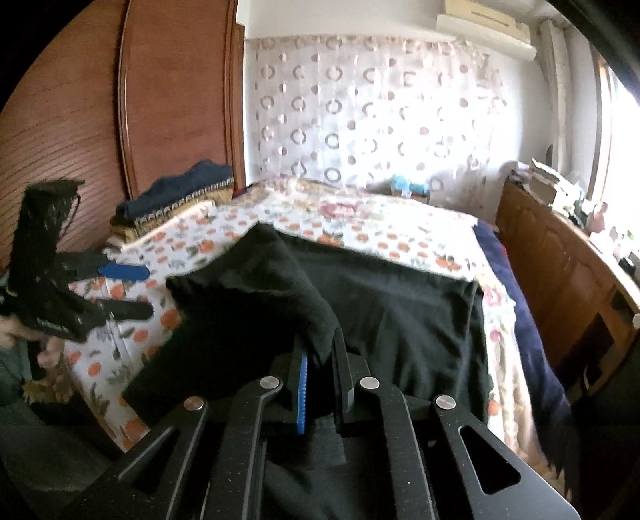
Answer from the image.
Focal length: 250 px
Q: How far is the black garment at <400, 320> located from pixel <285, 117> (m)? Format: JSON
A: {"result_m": 2.243}
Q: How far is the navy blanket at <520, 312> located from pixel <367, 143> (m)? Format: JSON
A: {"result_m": 1.732}
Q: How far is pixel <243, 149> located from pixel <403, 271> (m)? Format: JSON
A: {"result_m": 2.303}
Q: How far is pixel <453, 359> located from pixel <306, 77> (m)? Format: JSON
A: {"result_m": 2.287}
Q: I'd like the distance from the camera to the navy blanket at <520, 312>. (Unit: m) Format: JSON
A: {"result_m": 0.688}
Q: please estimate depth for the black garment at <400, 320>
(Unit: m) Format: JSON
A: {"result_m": 0.222}
